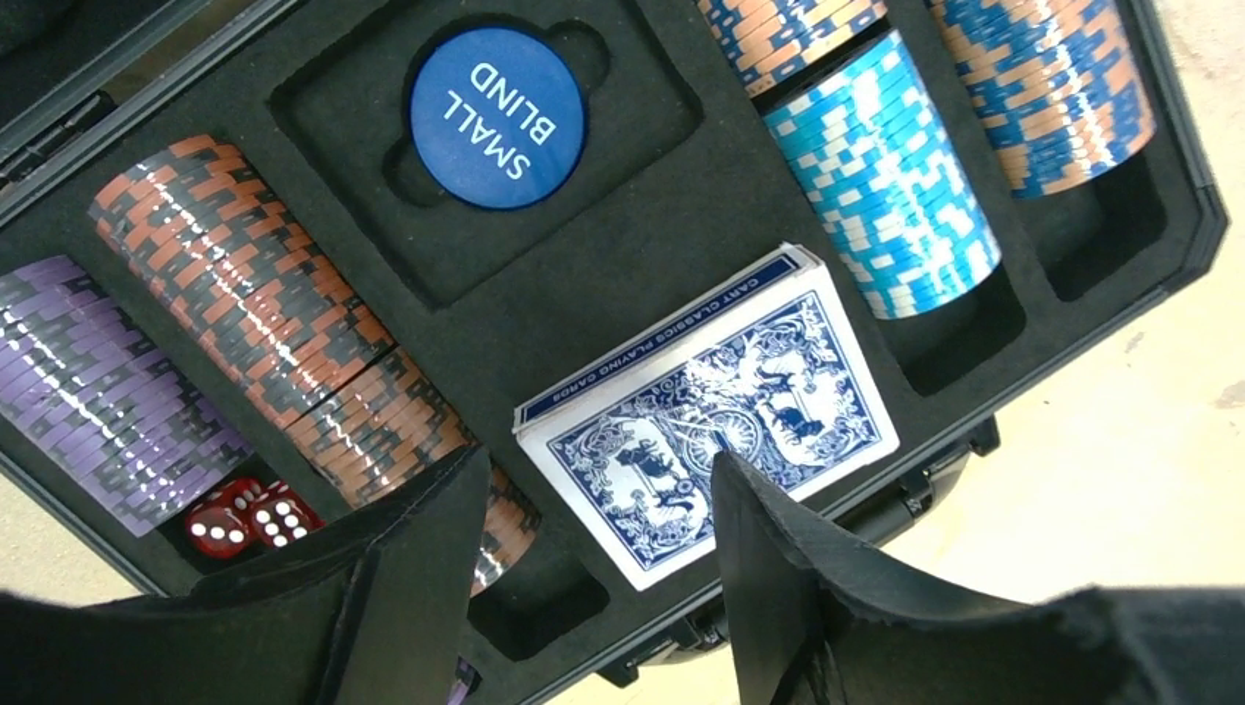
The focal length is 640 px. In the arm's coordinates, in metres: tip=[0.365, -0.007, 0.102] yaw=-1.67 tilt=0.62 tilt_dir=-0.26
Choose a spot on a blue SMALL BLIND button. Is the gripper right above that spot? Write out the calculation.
Blue SMALL BLIND button: at (499, 121)
Where the gripper would land: (593, 430)
Error right in the image ~ -0.024 m
Error up in the image ~ 0.081 m
Image right, in the arm's axes = (cos(yaw), sin(yaw)) = (cos(-1.67), sin(-1.67)) = (-0.099, -0.995)
Image up, in the arm's axes = (-sin(yaw), cos(yaw)) = (0.995, -0.099)
Move = error right * image right + error up * image up = -0.024 * (-0.099, -0.995) + 0.081 * (0.995, -0.099) = (0.083, 0.016) m
Goal = tip + move = (0.365, -0.007) + (0.083, 0.016) = (0.448, 0.009) m
Distance to move = sqrt(0.083**2 + 0.016**2) = 0.085 m
Lined up (within 0.02 m)? 0.085 >= 0.02, so no
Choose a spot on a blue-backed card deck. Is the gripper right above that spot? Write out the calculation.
Blue-backed card deck: at (740, 378)
Where the gripper would land: (593, 430)
Error right in the image ~ 0.039 m
Error up in the image ~ 0.014 m
Image right, in the arm's axes = (cos(yaw), sin(yaw)) = (cos(-1.67), sin(-1.67)) = (-0.099, -0.995)
Image up, in the arm's axes = (-sin(yaw), cos(yaw)) = (0.995, -0.099)
Move = error right * image right + error up * image up = 0.039 * (-0.099, -0.995) + 0.014 * (0.995, -0.099) = (0.010, -0.040) m
Goal = tip + move = (0.365, -0.007) + (0.010, -0.040) = (0.375, -0.047) m
Distance to move = sqrt(0.010**2 + (-0.040)**2) = 0.041 m
Lined up (within 0.02 m)? 0.041 >= 0.02, so no
